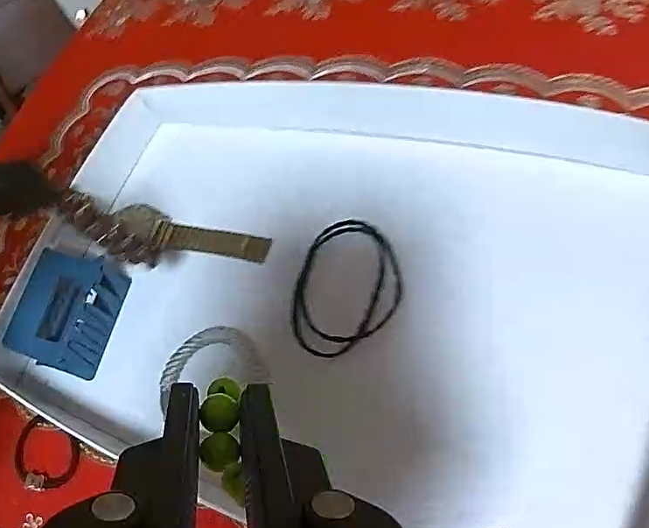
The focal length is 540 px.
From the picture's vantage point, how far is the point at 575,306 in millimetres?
222

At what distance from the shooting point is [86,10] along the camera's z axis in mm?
783

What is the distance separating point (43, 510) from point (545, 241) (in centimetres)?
28.2

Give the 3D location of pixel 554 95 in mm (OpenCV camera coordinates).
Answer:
(137, -95, 284)

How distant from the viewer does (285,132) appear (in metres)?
0.316

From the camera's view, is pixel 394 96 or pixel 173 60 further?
pixel 173 60

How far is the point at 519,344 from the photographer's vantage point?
0.723 feet

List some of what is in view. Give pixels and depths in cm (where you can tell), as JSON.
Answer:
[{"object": "gold watch", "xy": [203, 240], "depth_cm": 28.9}, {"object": "small black bracelet", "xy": [47, 461]}, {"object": "green bead bracelet", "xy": [219, 420]}]

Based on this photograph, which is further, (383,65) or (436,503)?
(383,65)

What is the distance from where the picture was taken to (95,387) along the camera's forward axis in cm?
25.9

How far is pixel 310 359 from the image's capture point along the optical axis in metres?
0.239

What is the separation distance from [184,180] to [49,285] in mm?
104

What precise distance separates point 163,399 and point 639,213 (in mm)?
249

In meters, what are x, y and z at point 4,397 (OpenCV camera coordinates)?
(-0.187, 0.082, 0.274)

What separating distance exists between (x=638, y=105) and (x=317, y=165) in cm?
19.5

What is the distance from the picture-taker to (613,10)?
0.307 meters

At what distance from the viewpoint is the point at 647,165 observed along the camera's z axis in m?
0.237

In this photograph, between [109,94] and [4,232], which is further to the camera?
[109,94]
